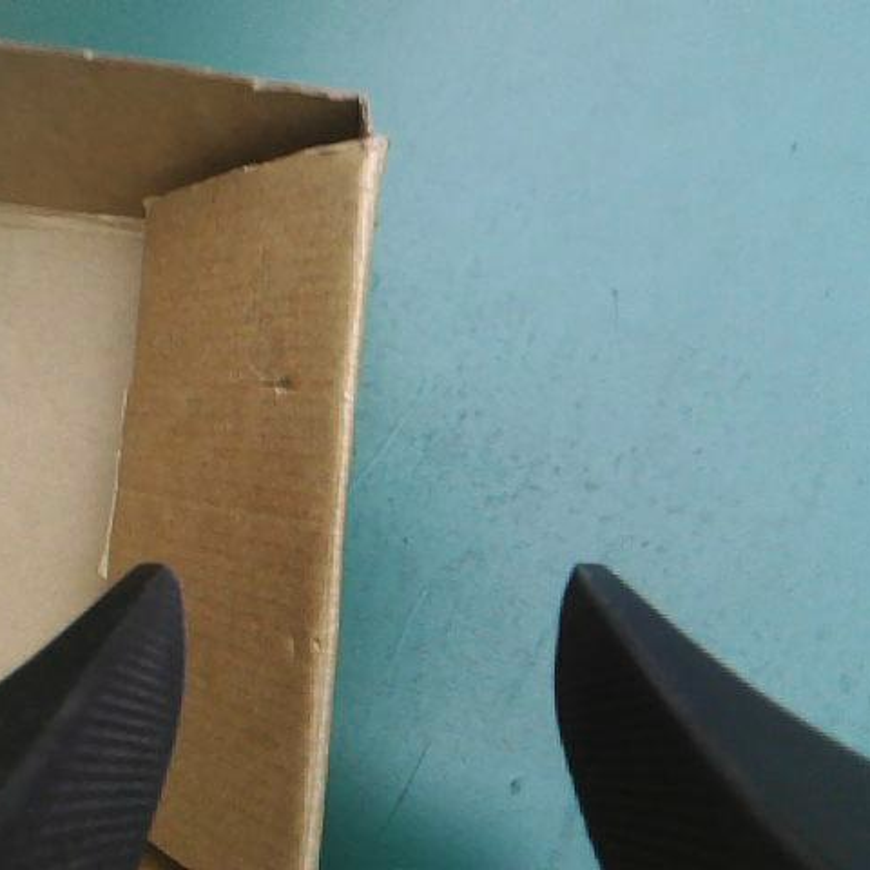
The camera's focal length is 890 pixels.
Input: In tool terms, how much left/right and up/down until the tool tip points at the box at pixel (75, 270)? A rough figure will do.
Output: Left: 0.10 m, up: 0.01 m
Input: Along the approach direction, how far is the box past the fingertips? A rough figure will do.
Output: 0.19 m
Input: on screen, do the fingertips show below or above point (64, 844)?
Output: Above
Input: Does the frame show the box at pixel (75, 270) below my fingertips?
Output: No
